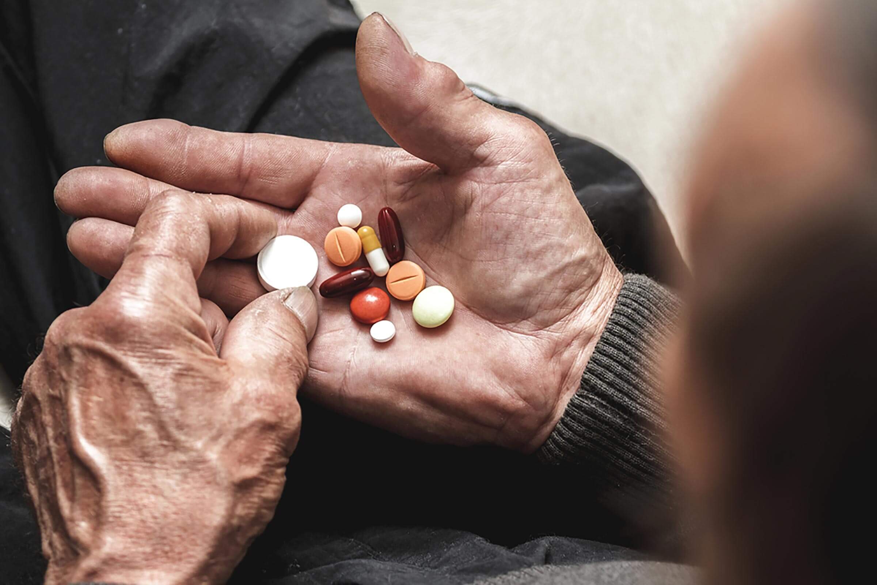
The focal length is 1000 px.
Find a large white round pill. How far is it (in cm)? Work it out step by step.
Location: (287, 263)
Edges: (257, 269), (316, 258)
Apparent size = sqrt((316 - 257)^2 + (269 - 258)^2) = 60 px
True size ≈ 2.1 cm
Distance = focal length * true size / apparent size = 1000 * 2.1 / 60 = 35.0 cm
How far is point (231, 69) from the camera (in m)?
0.387
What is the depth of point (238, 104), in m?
0.388
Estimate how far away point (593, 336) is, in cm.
35.9
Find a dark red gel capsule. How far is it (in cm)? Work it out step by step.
Location: (391, 235)
Edges: (385, 207), (395, 262)
Apparent size = sqrt((395 - 385)^2 + (262 - 207)^2) = 56 px
True size ≈ 2.0 cm
Distance = focal length * true size / apparent size = 1000 * 2.0 / 56 = 35.7 cm
